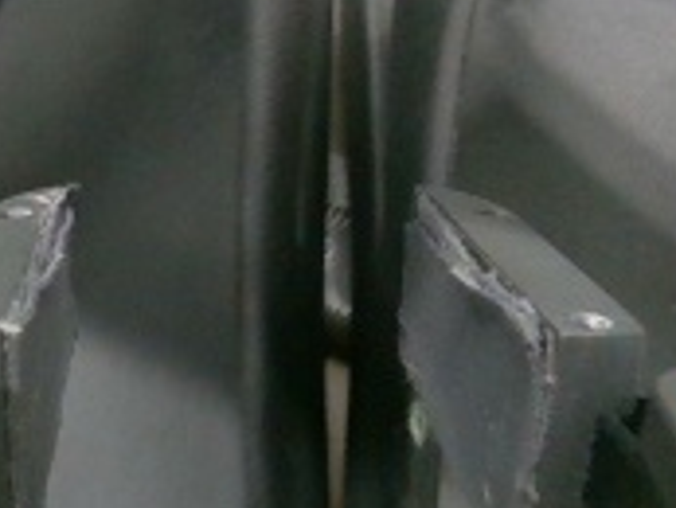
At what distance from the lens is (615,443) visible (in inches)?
3.02

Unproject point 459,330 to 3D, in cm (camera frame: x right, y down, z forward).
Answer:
(1.2, 0.8, 9.1)

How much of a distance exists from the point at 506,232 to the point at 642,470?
2.9cm

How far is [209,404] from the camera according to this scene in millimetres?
139

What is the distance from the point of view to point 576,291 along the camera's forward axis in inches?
3.25

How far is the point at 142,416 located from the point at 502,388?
0.08 m

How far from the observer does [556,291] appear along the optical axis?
82mm

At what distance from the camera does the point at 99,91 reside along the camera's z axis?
0.18 metres

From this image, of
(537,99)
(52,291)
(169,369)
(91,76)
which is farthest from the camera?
(537,99)

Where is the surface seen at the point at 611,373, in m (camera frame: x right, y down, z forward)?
(0.022, 0.010, 0.077)

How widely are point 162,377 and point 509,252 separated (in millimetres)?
77

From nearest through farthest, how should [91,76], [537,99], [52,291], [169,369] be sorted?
1. [52,291]
2. [169,369]
3. [91,76]
4. [537,99]

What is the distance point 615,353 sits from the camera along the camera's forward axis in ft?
0.25

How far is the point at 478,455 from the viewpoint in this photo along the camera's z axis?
0.09 m

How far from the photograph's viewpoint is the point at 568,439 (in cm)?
7.9

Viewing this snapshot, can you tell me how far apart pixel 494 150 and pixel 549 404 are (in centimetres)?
12.1

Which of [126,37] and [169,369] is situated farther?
[126,37]

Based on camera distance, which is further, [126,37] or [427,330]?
[126,37]

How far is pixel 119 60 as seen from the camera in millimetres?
179

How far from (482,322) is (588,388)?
12mm

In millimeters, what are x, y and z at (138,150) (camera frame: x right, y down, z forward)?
(-41, -21, 169)

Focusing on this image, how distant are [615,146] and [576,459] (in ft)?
0.44

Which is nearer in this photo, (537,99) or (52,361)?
(52,361)
